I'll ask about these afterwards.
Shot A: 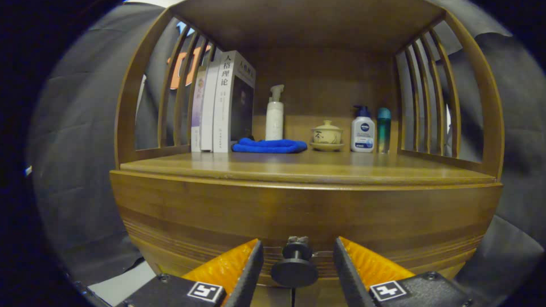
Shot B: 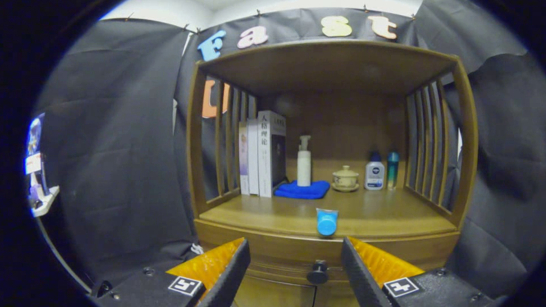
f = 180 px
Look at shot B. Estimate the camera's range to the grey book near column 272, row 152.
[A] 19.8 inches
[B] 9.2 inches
A
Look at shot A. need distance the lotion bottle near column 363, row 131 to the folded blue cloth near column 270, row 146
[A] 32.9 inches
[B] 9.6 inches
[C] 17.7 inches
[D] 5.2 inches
B
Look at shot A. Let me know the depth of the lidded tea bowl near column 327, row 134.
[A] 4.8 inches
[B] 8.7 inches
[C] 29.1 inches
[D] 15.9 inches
D
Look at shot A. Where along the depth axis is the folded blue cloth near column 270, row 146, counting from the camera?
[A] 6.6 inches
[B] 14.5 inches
B
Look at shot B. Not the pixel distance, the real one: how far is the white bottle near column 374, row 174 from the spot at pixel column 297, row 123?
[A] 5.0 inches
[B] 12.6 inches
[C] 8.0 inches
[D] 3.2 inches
B
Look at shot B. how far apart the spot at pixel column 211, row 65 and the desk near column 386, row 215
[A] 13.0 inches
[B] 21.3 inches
B
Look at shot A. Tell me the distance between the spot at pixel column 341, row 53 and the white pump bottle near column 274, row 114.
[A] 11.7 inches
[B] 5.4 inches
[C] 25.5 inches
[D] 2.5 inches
A
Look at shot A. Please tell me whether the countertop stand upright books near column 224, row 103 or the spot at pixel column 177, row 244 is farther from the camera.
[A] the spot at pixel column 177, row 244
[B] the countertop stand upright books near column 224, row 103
B
